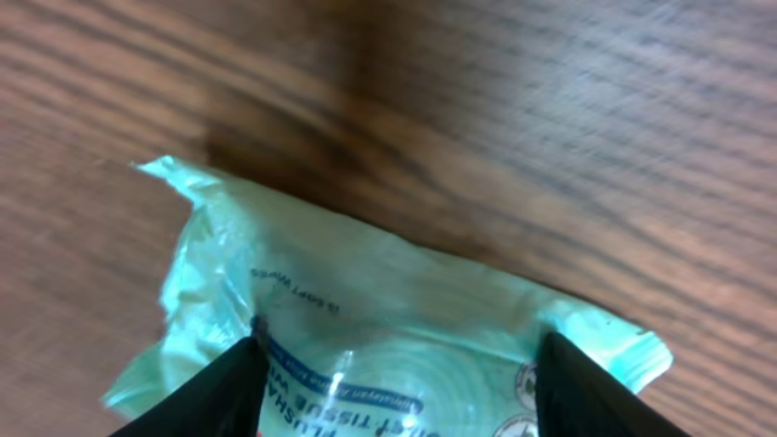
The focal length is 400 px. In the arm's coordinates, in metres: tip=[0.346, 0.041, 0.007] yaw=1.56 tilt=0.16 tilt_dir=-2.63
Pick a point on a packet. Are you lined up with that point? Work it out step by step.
Packet: at (408, 328)
Where the gripper would land: (386, 358)
Offset right in the image ≈ 0.005 m
Offset up in the image ≈ 0.008 m
Image right, in the arm's axes = (cos(yaw), sin(yaw)) = (cos(1.56), sin(1.56)) = (0.011, 1.000)
Image up, in the arm's axes = (-sin(yaw), cos(yaw)) = (-1.000, 0.011)
Move = offset right × image right + offset up × image up = 0.005 × (0.011, 1.000) + 0.008 × (-1.000, 0.011) = (-0.008, 0.005) m
Target = tip + move = (0.346, 0.041) + (-0.008, 0.005) = (0.338, 0.046) m
Length of the move = √((-0.008)² + 0.005²) = 0.009 m
Lined up (within 0.02 m)? 0.009 < 0.02, so yes
